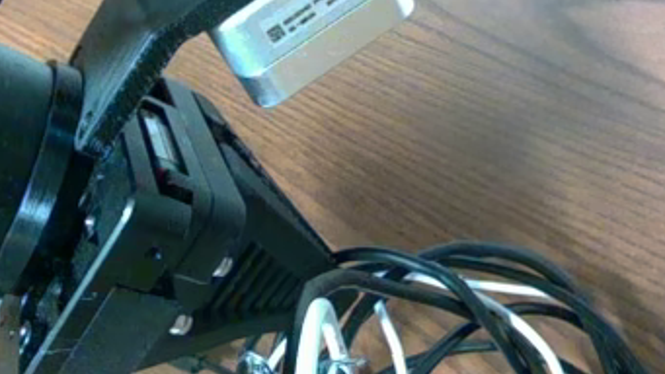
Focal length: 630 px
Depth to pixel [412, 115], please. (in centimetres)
36.0 centimetres
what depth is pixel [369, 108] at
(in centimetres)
37.1 centimetres
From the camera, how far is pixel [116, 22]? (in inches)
5.7 inches
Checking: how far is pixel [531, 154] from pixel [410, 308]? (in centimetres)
10.2 centimetres
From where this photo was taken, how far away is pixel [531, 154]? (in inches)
12.9 inches
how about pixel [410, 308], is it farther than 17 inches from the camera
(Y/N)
N
